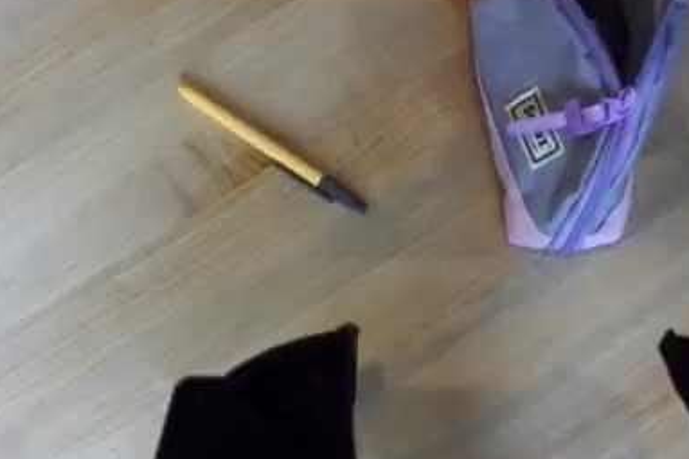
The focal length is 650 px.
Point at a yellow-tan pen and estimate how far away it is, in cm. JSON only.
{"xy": [326, 186], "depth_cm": 40.5}
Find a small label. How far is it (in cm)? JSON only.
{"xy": [542, 148], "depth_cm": 36.2}
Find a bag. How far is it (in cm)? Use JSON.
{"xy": [574, 44], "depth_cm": 34.8}
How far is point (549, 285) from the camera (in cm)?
40.0
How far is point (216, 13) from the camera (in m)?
0.439
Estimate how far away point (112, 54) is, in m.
0.437
